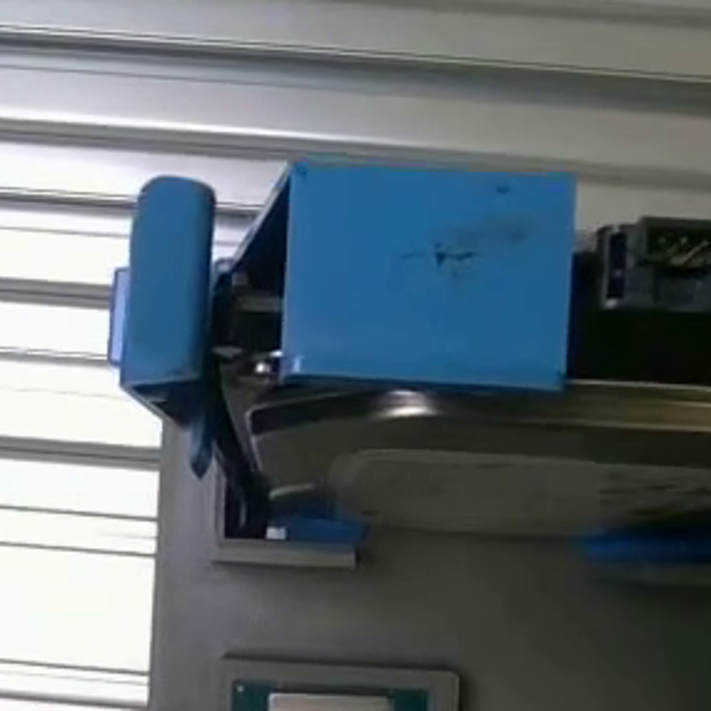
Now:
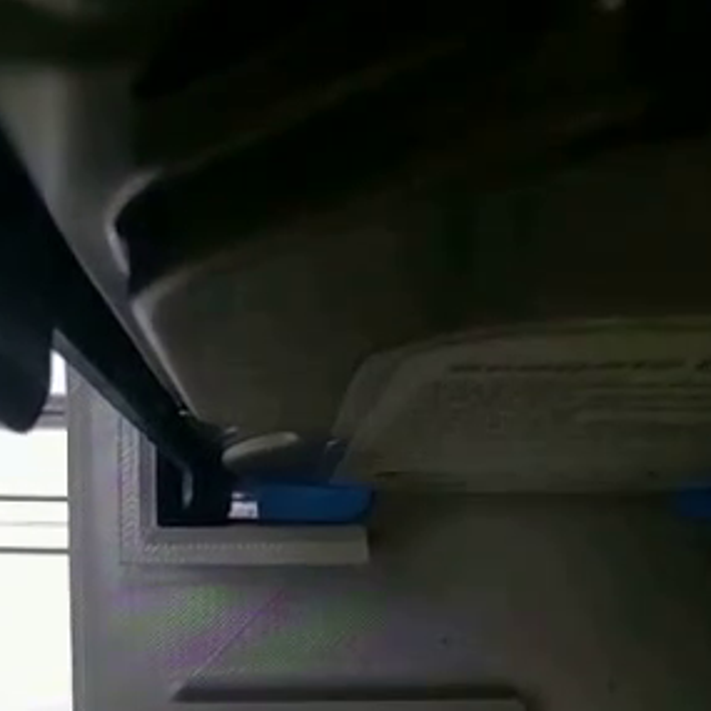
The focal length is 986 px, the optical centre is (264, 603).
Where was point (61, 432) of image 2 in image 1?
[154, 473]
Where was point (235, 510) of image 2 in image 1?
[270, 533]
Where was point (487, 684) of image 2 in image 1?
[438, 664]
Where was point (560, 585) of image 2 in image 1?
[491, 598]
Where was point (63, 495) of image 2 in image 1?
[153, 516]
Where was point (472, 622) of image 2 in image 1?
[429, 620]
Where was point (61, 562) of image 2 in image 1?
[147, 562]
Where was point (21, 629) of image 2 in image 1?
[116, 608]
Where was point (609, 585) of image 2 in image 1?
[526, 600]
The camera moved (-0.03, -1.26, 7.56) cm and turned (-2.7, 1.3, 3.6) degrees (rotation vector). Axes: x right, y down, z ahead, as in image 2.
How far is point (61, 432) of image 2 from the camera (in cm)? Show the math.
In image 1: (154, 473)
Lens distortion: small
Corrected for the turn = (154, 473) rotated by (2.7, -1.3, -3.6) degrees = (121, 433)
Shift in x = 121 - 61 = 60 px
Pixels from centre = 121 - 264 = -143 px
Depth = (focal length * move right - pixels from centre * move ahead) / shift = (986 * (-0.03) - (-143) * 7.56) / 60 = (-29.58 - (-1081.08)) / 60 = 1051.5 / 60 = 17.5 cm
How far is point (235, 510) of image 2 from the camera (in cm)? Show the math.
In image 1: (270, 533)
Lens distortion: small
Corrected for the turn = (270, 533) rotated by (2.7, -1.3, -3.6) degrees = (242, 487)
Shift in y = 487 - 510 = -23 px
Pixels from centre = 487 - 603 = -116 px
Depth = (focal length * move down - pixels from centre * move ahead) / shift = (986 * (-1.26) - (-116) * 7.56) / (-23) = (-1242.36 - (-876.96)) / (-23) = -365.4 / (-23) = 15.9 cm
